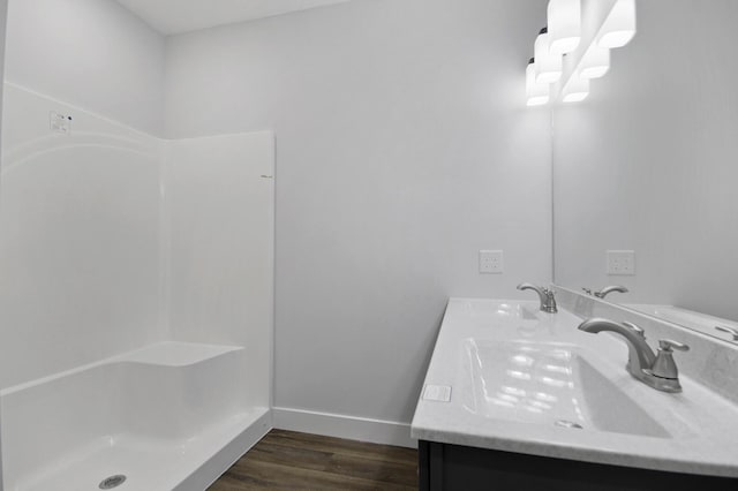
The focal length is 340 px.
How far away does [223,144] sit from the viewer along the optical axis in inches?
87.7

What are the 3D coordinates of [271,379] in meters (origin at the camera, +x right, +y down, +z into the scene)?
(-0.60, 0.83, 2.10)

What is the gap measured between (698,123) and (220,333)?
93.0 inches

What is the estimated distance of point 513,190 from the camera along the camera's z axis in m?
1.80

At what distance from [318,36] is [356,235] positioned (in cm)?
126

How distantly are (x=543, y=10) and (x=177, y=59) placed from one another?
7.71 ft

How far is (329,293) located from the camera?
2055 millimetres

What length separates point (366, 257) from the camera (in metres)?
2.00

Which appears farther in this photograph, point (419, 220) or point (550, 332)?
point (419, 220)

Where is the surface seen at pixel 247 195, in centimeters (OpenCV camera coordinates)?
(-78, -32, 217)

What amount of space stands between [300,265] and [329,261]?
0.19m

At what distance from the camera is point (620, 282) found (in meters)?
1.11

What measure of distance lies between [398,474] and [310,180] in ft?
5.42

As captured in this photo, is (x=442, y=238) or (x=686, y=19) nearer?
(x=686, y=19)

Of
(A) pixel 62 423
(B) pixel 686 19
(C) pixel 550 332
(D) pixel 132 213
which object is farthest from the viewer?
(D) pixel 132 213

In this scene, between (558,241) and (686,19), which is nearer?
(686,19)

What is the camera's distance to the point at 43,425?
5.06 feet

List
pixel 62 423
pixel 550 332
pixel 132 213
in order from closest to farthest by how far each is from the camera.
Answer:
1. pixel 550 332
2. pixel 62 423
3. pixel 132 213

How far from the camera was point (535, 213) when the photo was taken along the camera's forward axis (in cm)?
176

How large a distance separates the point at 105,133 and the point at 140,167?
0.91 feet

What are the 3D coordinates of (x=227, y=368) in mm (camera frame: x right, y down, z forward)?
(-847, 736, 2043)

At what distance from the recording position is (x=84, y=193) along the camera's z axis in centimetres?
183

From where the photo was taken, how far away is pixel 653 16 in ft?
3.01
